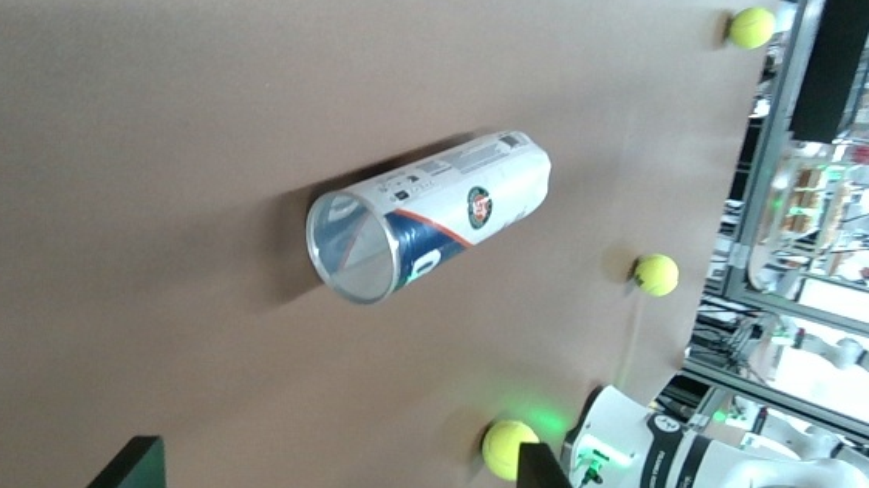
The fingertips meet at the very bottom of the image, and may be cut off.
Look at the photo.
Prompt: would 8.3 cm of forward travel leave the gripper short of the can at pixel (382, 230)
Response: yes

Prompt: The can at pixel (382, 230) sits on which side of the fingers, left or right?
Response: right

